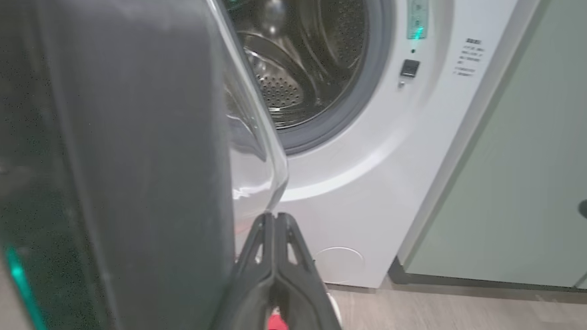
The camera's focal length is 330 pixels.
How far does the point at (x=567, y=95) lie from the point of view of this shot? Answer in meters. Roughly 0.478 m.
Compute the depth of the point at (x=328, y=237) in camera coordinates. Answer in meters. The point at (x=328, y=237) sits about 0.630 m away.
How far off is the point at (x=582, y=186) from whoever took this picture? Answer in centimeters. 57.3 cm.
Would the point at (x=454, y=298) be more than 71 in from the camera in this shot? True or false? False.
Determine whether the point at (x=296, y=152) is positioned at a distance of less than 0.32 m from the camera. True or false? False.
